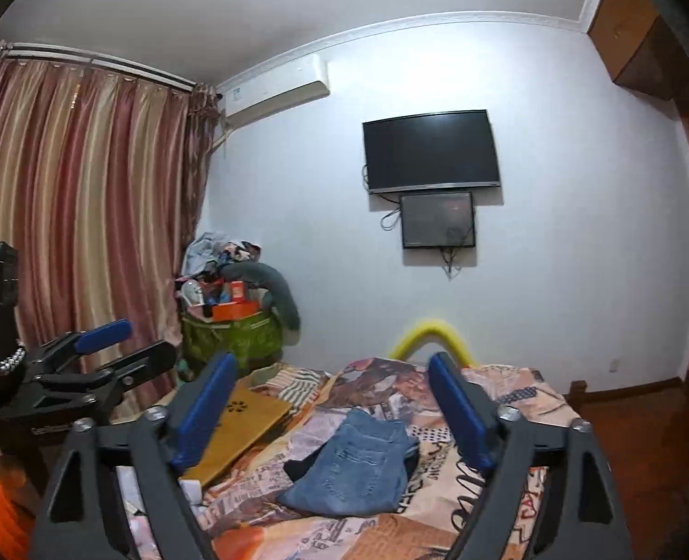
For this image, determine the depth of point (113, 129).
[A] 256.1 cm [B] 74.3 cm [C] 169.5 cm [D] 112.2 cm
[D] 112.2 cm
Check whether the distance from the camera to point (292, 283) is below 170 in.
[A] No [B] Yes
[B] Yes
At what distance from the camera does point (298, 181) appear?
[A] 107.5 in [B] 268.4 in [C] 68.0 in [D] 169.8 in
[C] 68.0 in
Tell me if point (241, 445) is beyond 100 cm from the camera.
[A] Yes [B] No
[B] No
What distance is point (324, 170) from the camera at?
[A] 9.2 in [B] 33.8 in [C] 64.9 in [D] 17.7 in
[C] 64.9 in
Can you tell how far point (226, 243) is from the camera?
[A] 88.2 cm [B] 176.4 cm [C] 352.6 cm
[B] 176.4 cm
